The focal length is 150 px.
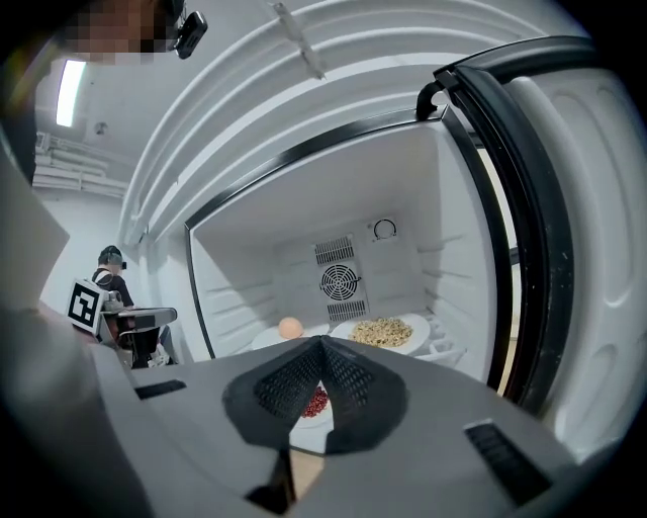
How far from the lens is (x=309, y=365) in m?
0.088

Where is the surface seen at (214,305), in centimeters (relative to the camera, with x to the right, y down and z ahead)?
(-19.2, 7.8, 23.3)

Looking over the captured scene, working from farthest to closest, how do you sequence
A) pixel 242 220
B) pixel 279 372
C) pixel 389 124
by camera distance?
1. pixel 242 220
2. pixel 389 124
3. pixel 279 372

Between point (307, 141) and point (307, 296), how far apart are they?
32.1 cm

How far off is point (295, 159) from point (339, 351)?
17.6 cm

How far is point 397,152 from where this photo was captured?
127mm

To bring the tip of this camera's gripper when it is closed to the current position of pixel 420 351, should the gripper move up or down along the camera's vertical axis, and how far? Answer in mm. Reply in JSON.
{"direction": "down", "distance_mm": 59}

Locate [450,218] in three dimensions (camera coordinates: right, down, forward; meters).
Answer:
(0.132, -0.045, 0.129)

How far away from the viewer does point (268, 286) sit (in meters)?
0.370

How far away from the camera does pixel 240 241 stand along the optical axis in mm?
297

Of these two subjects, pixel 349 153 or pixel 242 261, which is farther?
pixel 242 261

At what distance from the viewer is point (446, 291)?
0.171 metres

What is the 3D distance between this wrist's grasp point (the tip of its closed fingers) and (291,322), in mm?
188

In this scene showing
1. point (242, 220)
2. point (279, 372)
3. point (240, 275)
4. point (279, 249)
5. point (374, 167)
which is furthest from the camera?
point (279, 249)

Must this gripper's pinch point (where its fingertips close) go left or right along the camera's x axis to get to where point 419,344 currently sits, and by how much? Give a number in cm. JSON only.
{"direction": "right", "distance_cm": 13.1}

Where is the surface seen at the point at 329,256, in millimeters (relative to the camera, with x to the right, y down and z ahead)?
(14, -10, 353)

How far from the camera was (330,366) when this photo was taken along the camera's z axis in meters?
0.090

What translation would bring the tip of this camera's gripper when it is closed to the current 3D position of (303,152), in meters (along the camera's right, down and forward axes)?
(-0.013, -0.166, 0.033)

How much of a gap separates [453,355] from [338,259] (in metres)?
0.272

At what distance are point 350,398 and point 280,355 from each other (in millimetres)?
47

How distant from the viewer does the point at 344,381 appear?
0.248 ft

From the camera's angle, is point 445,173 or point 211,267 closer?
point 445,173

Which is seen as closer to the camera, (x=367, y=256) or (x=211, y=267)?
(x=211, y=267)

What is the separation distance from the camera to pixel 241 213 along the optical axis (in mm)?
206

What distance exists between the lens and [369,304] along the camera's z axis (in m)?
0.324

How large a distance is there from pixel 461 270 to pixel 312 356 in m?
0.165

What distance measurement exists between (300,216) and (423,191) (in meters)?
0.196
